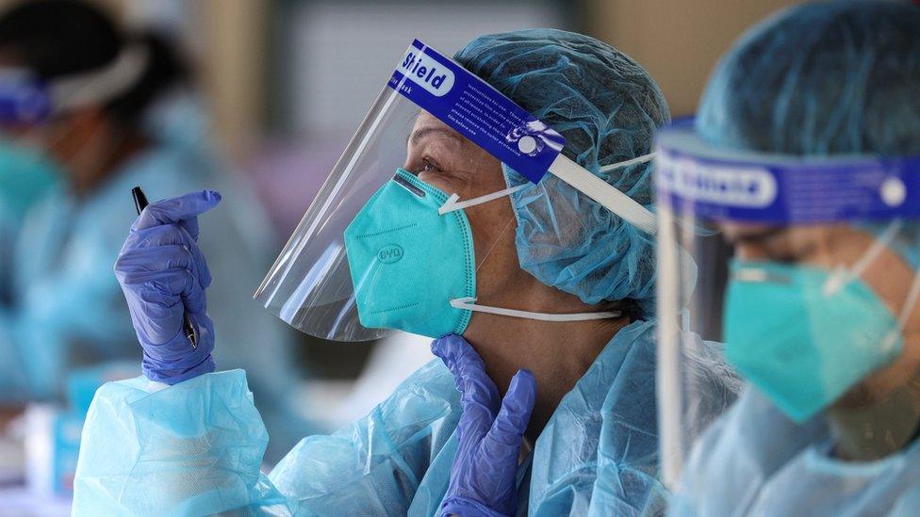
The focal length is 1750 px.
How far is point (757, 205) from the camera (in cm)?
95.6
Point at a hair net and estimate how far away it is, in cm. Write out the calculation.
Pixel: (594, 139)
Endpoints: (551, 29), (611, 298)
Size in pixels = sqrt((611 - 551)^2 + (298 - 29)^2) = 276 px
Real size ≈ 19.8 cm
Depth = focal length * real size / size in pixels = 1750 * 19.8 / 276 = 125.5 cm
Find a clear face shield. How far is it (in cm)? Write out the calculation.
Pixel: (421, 210)
Endpoints: (294, 326), (529, 114)
Size in pixels = sqrt((529 - 294)^2 + (326 - 114)^2) = 316 px
Real size ≈ 23.1 cm
Depth = focal length * real size / size in pixels = 1750 * 23.1 / 316 = 127.9 cm
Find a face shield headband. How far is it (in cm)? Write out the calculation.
Pixel: (504, 128)
Endpoints: (401, 62), (655, 226)
Size in pixels = sqrt((655 - 401)^2 + (226 - 62)^2) = 302 px
Real size ≈ 21.3 cm
Depth = focal length * real size / size in pixels = 1750 * 21.3 / 302 = 123.4 cm
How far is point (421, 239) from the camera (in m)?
1.277
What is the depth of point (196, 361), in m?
1.276
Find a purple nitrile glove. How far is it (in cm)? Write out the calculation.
Pixel: (168, 286)
Endpoints: (166, 200), (172, 382)
Size in pixels = sqrt((172 - 166)^2 + (382 - 200)^2) = 182 px
Real size ≈ 13.0 cm
Depth = focal length * real size / size in pixels = 1750 * 13.0 / 182 = 125.0 cm
